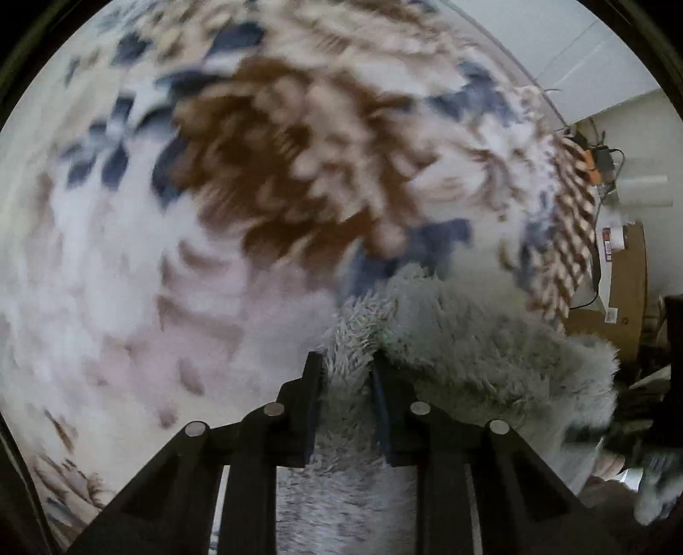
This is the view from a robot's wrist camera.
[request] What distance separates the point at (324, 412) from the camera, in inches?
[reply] roughly 4.7 inches
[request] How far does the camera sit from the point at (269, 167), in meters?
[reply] roughly 0.114 meters
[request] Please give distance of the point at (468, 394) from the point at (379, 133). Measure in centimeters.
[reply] roughly 16.0 centimeters
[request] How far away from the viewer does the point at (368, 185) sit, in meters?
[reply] roughly 0.134 meters
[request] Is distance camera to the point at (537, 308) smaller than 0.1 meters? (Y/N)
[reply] N
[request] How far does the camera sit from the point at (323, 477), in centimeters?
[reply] roughly 12.0 centimeters
